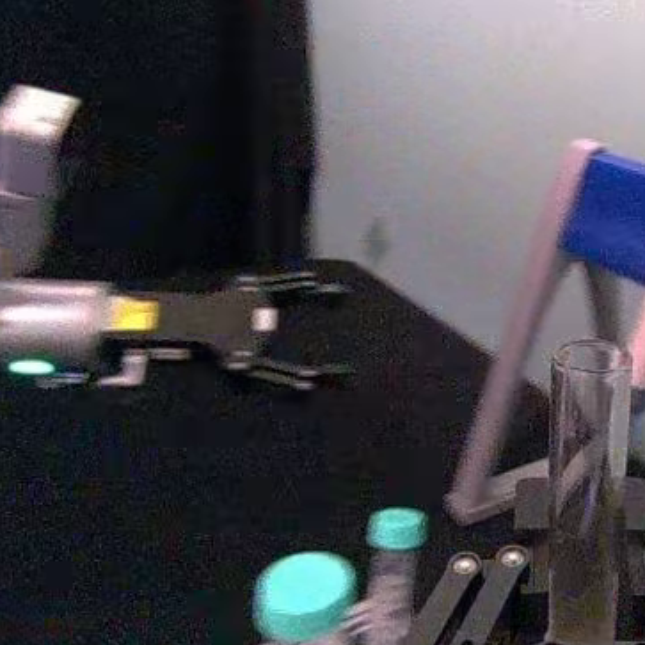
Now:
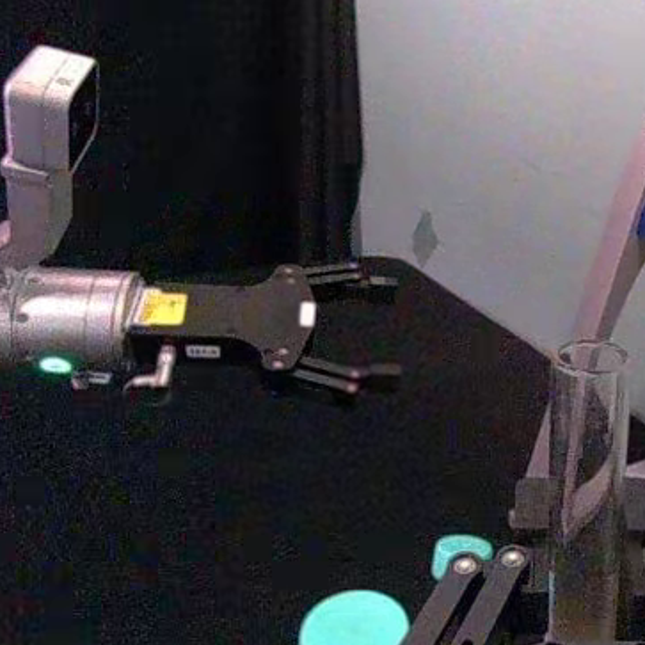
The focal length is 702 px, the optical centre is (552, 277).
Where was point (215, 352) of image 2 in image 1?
[179, 354]
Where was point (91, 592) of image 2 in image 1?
[65, 566]
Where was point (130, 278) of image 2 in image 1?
[103, 287]
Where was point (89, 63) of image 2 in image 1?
[73, 97]
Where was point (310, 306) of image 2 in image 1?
[267, 312]
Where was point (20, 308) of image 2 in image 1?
[4, 315]
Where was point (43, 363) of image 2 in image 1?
[21, 360]
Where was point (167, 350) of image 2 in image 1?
[133, 353]
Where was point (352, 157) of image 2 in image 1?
[307, 160]
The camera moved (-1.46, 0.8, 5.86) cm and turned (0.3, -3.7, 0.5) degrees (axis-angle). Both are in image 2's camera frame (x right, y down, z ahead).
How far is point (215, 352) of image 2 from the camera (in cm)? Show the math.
In image 1: (179, 354)
Lens distortion: small
With the camera's turn undone = (179, 354) rotated by (-0.3, 3.7, -0.5) degrees = (236, 358)
Parallax in x = 236 - 215 = 21 px
Pixels from centre = 236 - 552 = -316 px
Depth = (focal length * move right - pixels from centre * move ahead) / parallax = (702 * (-1.46) - (-316) * 5.86) / 21 = (-1024.92 - (-1851.76)) / 21 = 826.84 / 21 = 39.4 cm
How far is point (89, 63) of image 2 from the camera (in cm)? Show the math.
In image 1: (73, 97)
Lens distortion: small
With the camera's turn undone = (73, 97) rotated by (-0.3, 3.7, -0.5) degrees = (136, 112)
Parallax in y = 112 - 63 = 49 px
Pixels from centre = 112 - 277 = -165 px
Depth = (focal length * move down - pixels from centre * move ahead) / parallax = (702 * 0.8 - (-165) * 5.86) / 49 = (561.6 - (-966.9)) / 49 = 1528.5 / 49 = 31.2 cm
